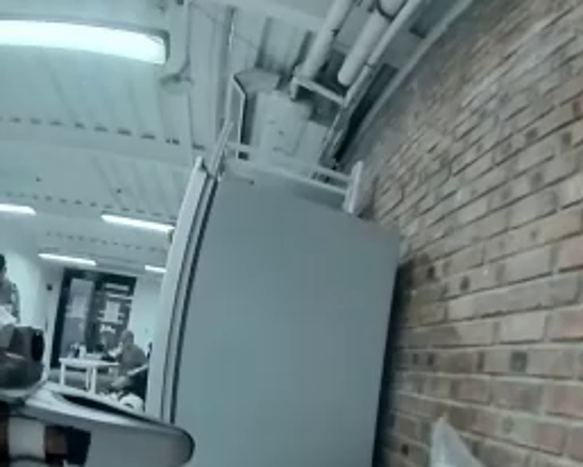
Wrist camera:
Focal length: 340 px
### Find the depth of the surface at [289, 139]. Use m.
About 2.580 m.

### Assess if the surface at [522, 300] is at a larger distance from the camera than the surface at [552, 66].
No.

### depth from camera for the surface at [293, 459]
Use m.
About 0.713 m.

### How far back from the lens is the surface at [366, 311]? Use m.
About 0.867 m.

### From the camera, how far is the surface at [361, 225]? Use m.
About 0.941 m.

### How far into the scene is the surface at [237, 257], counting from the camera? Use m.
About 0.847 m.

